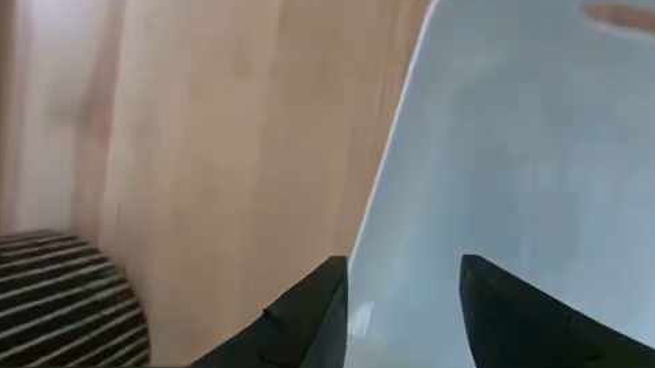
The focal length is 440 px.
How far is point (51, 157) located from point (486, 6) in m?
0.250

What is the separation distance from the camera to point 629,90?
17.8 centimetres

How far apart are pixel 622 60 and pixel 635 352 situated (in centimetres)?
16.7

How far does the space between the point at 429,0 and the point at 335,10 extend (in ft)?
0.147

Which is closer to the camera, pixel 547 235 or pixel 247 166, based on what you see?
pixel 547 235

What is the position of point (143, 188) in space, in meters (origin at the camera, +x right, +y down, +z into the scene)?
(-0.100, 0.003, 0.252)

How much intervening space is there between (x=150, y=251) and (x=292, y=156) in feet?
0.325

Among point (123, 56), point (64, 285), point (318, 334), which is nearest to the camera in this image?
point (318, 334)

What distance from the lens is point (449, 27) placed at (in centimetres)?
20.0

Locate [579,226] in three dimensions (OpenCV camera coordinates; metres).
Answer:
(0.112, 0.019, 0.186)

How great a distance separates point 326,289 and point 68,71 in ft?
0.799

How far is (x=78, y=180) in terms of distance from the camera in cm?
26.4

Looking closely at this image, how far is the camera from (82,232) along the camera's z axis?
26.5 cm

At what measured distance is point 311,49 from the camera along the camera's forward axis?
0.220 m

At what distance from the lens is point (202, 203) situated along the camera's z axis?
0.242 meters

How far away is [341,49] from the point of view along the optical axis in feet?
0.707

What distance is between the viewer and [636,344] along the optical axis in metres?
0.059

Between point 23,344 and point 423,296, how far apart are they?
0.171 m

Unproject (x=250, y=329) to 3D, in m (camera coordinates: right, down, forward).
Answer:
(-0.012, 0.023, 0.069)

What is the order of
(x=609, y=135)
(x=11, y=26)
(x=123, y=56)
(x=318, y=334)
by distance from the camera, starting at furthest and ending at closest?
1. (x=11, y=26)
2. (x=123, y=56)
3. (x=609, y=135)
4. (x=318, y=334)

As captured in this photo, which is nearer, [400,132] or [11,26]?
[400,132]

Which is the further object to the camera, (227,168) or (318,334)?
(227,168)

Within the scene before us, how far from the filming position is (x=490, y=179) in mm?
197
